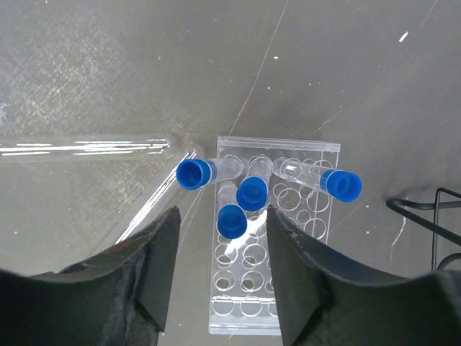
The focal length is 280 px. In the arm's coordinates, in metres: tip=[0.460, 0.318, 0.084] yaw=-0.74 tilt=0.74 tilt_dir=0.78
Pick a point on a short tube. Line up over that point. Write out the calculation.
Short tube: at (231, 225)
Where the gripper would land: (223, 213)
Error right in the picture ≈ 0.002 m
Error up in the picture ≈ 0.003 m
Picture right, in the arm's axes = (cos(yaw), sin(yaw)) = (cos(-0.74), sin(-0.74)) = (0.738, -0.674)
Picture up, in the arm's axes = (-sin(yaw), cos(yaw)) = (0.674, 0.738)
Move = error right × picture right + error up × picture up = 0.002 × (0.738, -0.674) + 0.003 × (0.674, 0.738) = (0.003, 0.001) m
Target = tip + move = (0.460, 0.318) + (0.003, 0.001) = (0.463, 0.319) m
Distance to move = √(0.003² + 0.001²) = 0.003 m
Lined up before moving (within 0.02 m)? 0.003 < 0.02, so yes
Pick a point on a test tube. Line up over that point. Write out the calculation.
Test tube: at (252, 192)
Where the gripper would land: (223, 213)
Error right in the picture ≈ 0.011 m
Error up in the picture ≈ 0.017 m
Picture right, in the arm's axes = (cos(yaw), sin(yaw)) = (cos(-0.74), sin(-0.74)) = (0.738, -0.674)
Picture up, in the arm's axes = (-sin(yaw), cos(yaw)) = (0.674, 0.738)
Move = error right × picture right + error up × picture up = 0.011 × (0.738, -0.674) + 0.017 × (0.674, 0.738) = (0.020, 0.005) m
Target = tip + move = (0.460, 0.318) + (0.020, 0.005) = (0.480, 0.323) m
Distance to move = √(0.020² + 0.005²) = 0.021 m
Lined up before moving (within 0.02 m)? 0.021 ≥ 0.02, so no
